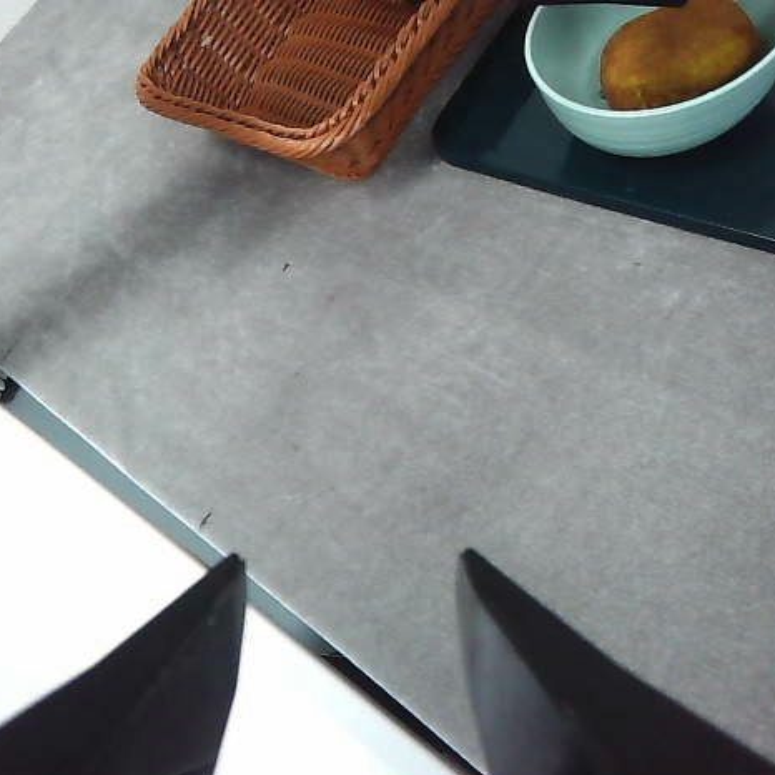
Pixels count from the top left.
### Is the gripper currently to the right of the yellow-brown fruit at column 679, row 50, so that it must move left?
no

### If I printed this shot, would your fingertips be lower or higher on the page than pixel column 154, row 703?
higher

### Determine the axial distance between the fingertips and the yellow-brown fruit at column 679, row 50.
10.7 inches

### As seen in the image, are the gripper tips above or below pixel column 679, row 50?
below

